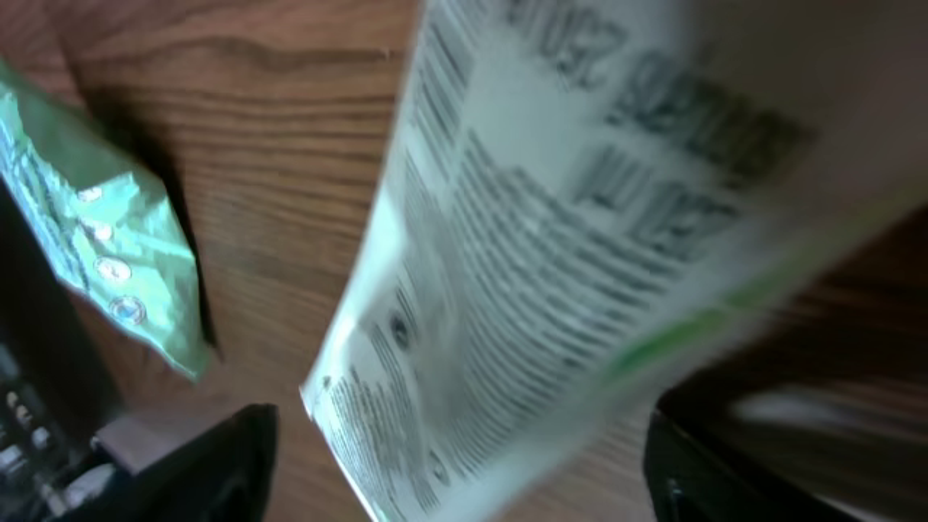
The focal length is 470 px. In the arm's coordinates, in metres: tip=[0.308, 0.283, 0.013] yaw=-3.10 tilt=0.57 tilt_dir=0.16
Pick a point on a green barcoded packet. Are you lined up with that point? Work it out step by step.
Green barcoded packet: pixel (92, 200)
Spot straight below the gripper: (518, 359)
Gap right in the image: about -0.149 m
Gap up in the image: about 0.018 m
Image right, in the arm's axes = (cos(yaw), sin(yaw)) = (cos(-3.10), sin(-3.10)) = (-0.999, -0.042)
Image up, in the arm's axes = (-sin(yaw), cos(yaw)) = (0.042, -0.999)
Move = gap right * image right + gap up * image up = -0.149 * (-0.999, -0.042) + 0.018 * (0.042, -0.999) = (0.150, -0.012) m
Target = tip + move = (0.308, 0.283) + (0.150, -0.012) = (0.458, 0.271) m
Distance to move = sqrt(0.150^2 + (-0.012)^2) = 0.150 m
Lined up (within 0.02 m)? 0.150 >= 0.02, so no
